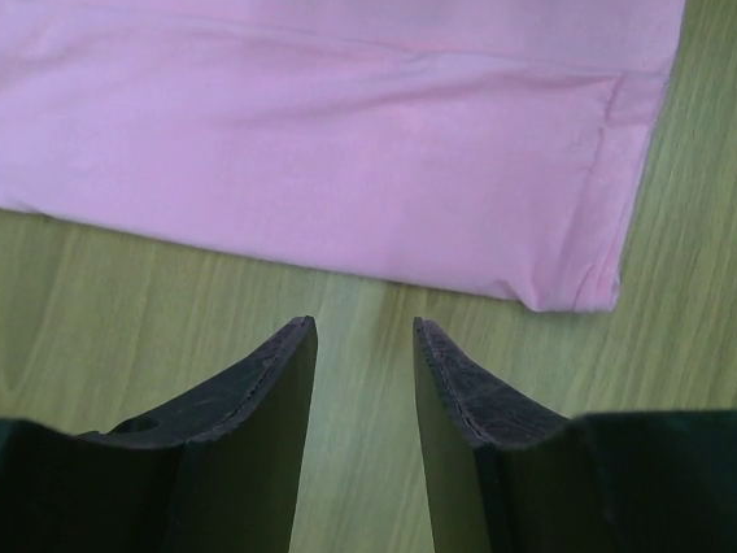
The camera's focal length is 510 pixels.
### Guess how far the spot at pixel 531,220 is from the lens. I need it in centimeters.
Approximately 24.9 centimeters

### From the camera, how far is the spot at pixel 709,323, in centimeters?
Approximately 24.1 centimeters

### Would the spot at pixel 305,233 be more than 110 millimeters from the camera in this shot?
Yes

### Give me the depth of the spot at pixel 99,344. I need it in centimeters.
Approximately 27.9 centimeters

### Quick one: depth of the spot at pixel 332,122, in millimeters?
Approximately 261 millimeters

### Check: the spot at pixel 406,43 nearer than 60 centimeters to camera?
Yes

